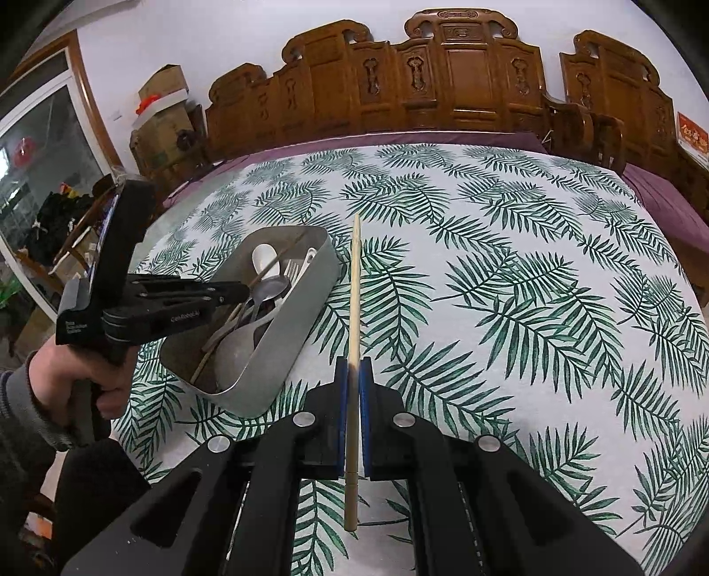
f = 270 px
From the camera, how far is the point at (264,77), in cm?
116.9 cm
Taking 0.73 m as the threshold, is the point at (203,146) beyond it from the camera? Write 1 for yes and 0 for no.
1
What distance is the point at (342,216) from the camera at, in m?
0.406 m
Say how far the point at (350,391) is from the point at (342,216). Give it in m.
0.334 m
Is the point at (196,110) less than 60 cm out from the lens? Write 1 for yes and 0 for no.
0
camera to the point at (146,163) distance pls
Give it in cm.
137.1 cm
